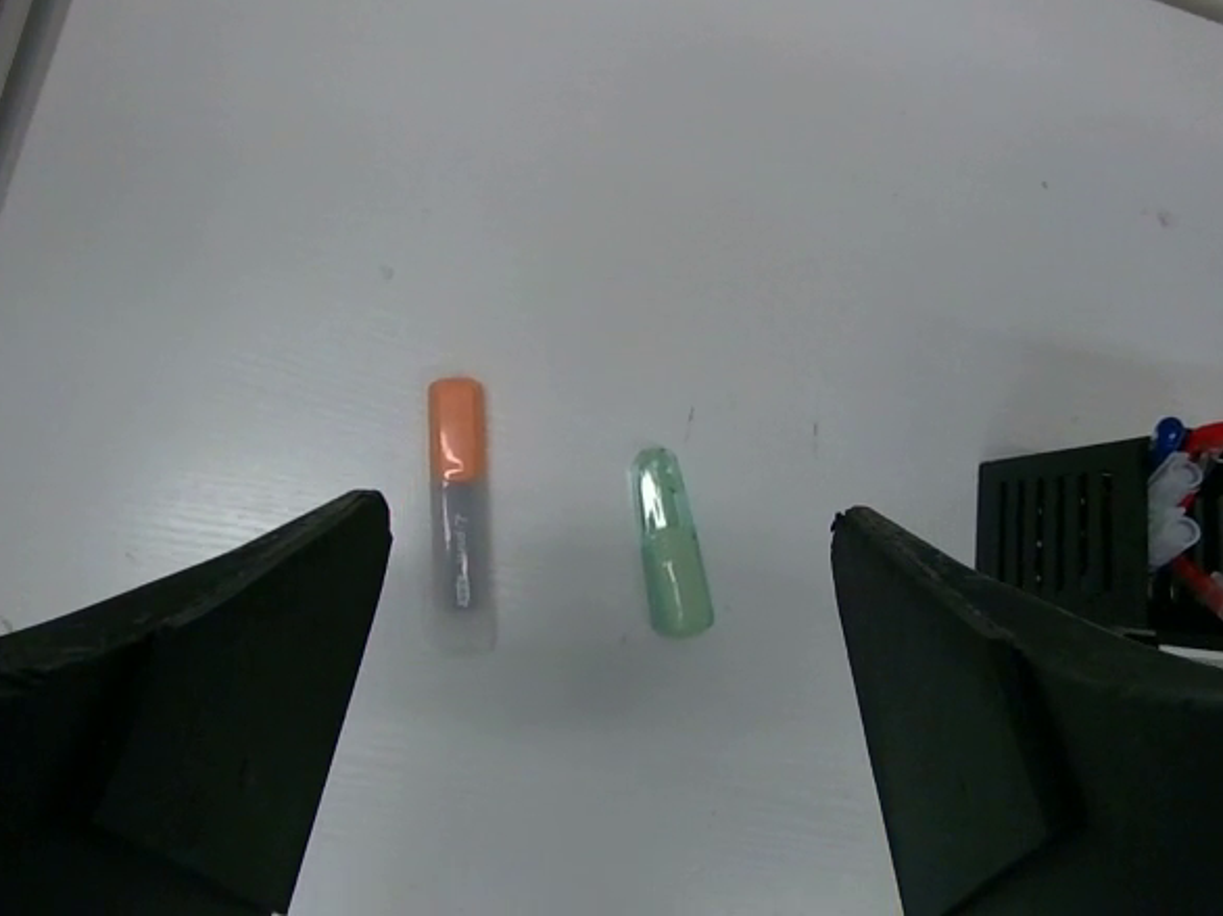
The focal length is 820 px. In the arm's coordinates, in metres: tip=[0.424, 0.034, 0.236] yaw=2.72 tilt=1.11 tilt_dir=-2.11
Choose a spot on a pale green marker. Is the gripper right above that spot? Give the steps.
Pale green marker: pixel (668, 541)
Where the gripper would land: (503, 562)
Gap right in the picture ~ 0.072 m
Gap up in the picture ~ 0.010 m
Picture right, in the arm's axes = (cos(yaw), sin(yaw)) = (cos(2.72), sin(2.72)) = (-0.912, 0.409)
Picture up, in the arm's axes = (-sin(yaw), cos(yaw)) = (-0.409, -0.912)
Move = gap right * picture right + gap up * picture up = 0.072 * (-0.912, 0.409) + 0.010 * (-0.409, -0.912) = (-0.070, 0.020) m
Goal = tip + move = (0.424, 0.034) + (-0.070, 0.020) = (0.354, 0.054) m
Length of the move = sqrt((-0.070)**2 + 0.020**2) = 0.073 m
Lined up (within 0.02 m)? 0.073 >= 0.02, so no
